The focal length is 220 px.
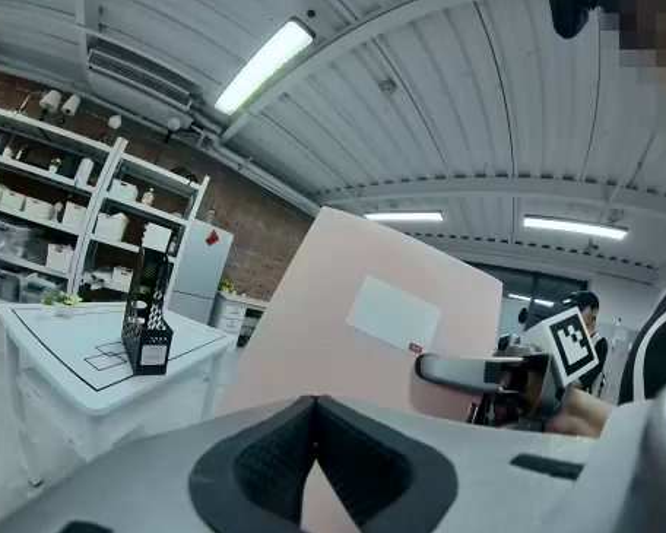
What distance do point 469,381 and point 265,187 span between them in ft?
12.605

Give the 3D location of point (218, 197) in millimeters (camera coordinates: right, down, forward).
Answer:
(-1685, -1060, 2992)

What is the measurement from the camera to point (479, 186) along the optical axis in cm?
232.2

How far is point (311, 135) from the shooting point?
2573 mm

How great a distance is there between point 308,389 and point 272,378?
0.116ft

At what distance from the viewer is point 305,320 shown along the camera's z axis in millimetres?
209

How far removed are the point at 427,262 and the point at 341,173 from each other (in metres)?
3.368

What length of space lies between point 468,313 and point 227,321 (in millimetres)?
3020

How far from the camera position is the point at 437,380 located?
181 millimetres

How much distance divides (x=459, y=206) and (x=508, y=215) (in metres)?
0.734

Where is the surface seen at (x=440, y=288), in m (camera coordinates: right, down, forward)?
(0.115, 0.022, 0.225)

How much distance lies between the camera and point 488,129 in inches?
66.21

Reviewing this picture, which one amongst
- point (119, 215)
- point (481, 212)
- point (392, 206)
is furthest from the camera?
point (392, 206)

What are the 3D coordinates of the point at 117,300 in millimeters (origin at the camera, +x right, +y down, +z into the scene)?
(-2613, 354, 1951)

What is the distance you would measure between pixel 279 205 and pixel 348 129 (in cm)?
190.3

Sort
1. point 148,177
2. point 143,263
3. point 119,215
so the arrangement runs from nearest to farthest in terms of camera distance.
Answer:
point 143,263 < point 119,215 < point 148,177

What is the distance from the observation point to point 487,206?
280.8cm

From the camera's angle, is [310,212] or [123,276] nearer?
[123,276]

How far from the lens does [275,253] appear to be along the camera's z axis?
12.537 feet

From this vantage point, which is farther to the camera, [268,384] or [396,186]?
[396,186]

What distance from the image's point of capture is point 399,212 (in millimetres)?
3189

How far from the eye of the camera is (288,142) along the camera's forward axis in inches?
109.96

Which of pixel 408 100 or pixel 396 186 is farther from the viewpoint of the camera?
pixel 396 186
